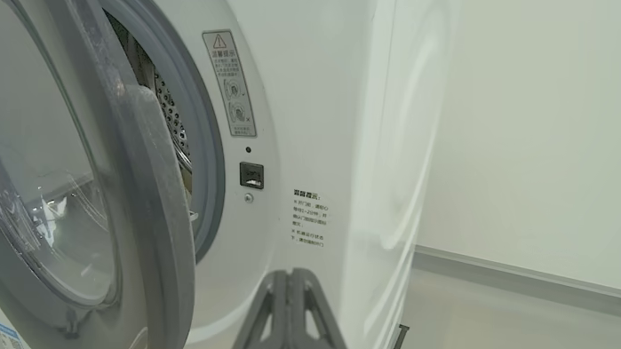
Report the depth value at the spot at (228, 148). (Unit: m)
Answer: It's roughly 0.37 metres from the lens.
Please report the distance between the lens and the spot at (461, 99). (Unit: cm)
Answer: About 92 centimetres.
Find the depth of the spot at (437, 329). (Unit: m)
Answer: Close to 0.90 metres.
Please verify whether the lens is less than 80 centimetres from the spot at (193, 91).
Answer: yep
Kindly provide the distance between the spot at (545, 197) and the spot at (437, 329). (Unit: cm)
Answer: Estimated: 35 centimetres.
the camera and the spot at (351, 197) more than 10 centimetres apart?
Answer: yep
